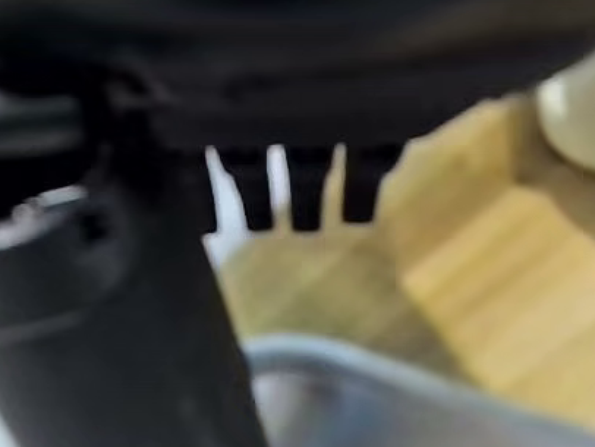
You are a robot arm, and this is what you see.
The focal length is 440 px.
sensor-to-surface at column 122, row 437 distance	2.5 inches
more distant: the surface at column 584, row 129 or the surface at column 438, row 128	The surface at column 584, row 129
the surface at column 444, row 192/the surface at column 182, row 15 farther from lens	The surface at column 444, row 192
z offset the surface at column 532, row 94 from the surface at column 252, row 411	3.9 inches
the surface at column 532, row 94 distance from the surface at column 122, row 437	7.5 inches
